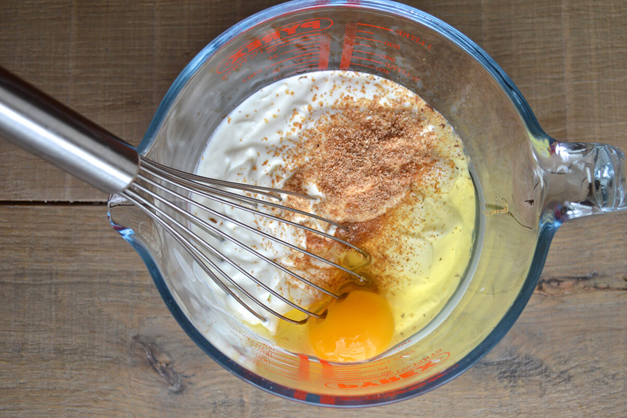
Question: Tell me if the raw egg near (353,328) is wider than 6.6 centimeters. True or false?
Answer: False

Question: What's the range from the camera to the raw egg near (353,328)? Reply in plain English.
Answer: The raw egg near (353,328) sits 24.3 centimeters from the camera.

